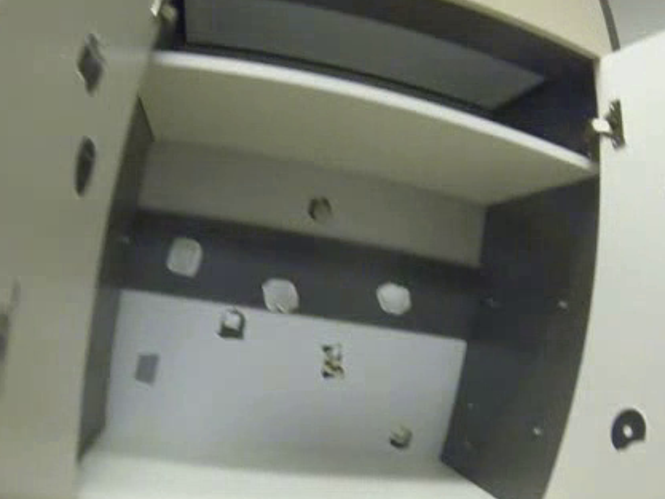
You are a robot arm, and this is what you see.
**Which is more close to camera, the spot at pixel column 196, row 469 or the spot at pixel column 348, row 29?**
spot at pixel column 196, row 469

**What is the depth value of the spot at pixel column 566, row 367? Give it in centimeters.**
47.0

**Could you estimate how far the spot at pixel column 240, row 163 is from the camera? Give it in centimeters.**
65.6

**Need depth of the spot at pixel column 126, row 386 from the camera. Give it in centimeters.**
58.9

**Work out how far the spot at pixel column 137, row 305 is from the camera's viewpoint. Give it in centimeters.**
60.7

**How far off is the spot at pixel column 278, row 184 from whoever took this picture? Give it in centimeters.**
66.4

